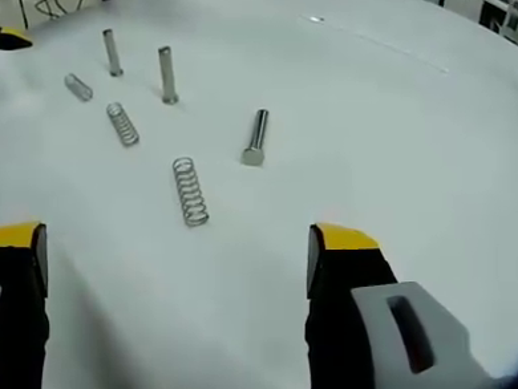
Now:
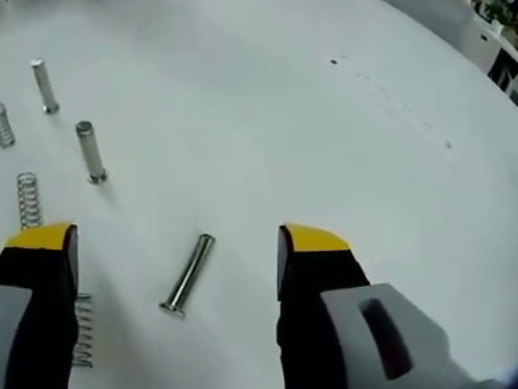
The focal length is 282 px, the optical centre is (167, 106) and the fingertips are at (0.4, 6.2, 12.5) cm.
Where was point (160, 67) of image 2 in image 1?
[191, 41]
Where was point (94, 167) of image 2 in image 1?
[169, 90]
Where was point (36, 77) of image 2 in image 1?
[105, 42]
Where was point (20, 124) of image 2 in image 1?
[93, 86]
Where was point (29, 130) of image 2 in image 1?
[102, 89]
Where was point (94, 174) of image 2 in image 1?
[169, 96]
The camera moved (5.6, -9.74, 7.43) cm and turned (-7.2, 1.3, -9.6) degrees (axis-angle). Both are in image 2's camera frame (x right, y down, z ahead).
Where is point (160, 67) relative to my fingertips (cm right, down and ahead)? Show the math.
In image 1: (191, 41)
Lens distortion: small
Without the rotation = (191, 41) rotated by (7.2, -1.3, 9.6) degrees = (199, 7)
Parallax in y = 7 - 67 = -60 px
Pixels from centre = 7 - 106 = -99 px
Depth = (focal length * move down - pixels from centre * move ahead) / parallax = (282 * (-9.74) - (-99) * 7.43) / (-60) = (-2746.68 - (-735.57)) / (-60) = -2011.11 / (-60) = 33.5 cm
Right of the camera ≈ -0.9 cm
Down from the camera ≈ -4.8 cm
Offset = (right, down, depth) - fingertips = (-0.9, -4.8, 33.5) - (0.4, 6.2, 12.5) = (-1.3, -11.0, 21.0) cm
Would the fingertips close on that exact spot? no
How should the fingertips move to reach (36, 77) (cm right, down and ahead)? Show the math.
In image 1: (105, 42)
Lens distortion: large, but it mostly cancels out here
Without the rotation = (105, 42) rotated by (7.2, -1.3, 9.6) degrees = (111, -7)
Parallax in y = -7 - 77 = -84 px
Pixels from centre = -7 - 106 = -113 px
Depth = (focal length * move down - pixels from centre * move ahead) / parallax = (282 * (-9.74) - (-113) * 7.43) / (-84) = (-2746.68 - (-839.59)) / (-84) = -1907.09 / (-84) = 22.7 cm
Right of the camera ≈ -11.5 cm
Down from the camera ≈ -2.6 cm
Offset = (right, down, depth) - fingertips = (-11.5, -2.6, 22.7) - (0.4, 6.2, 12.5) = (-11.9, -8.8, 10.2) cm
Would the fingertips close on that exact spot? no
